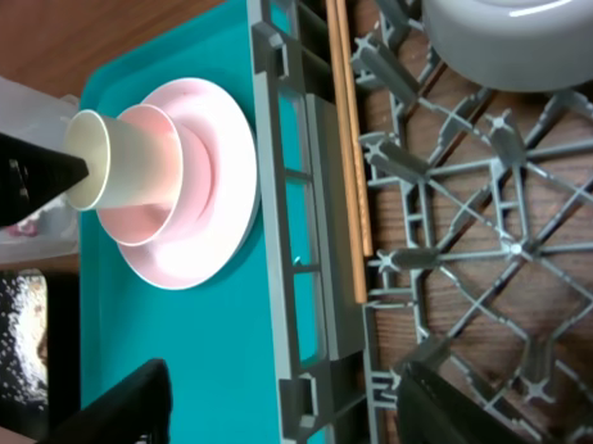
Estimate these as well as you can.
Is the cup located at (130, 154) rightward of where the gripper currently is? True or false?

False

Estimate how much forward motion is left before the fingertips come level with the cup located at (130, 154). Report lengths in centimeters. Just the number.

22.8

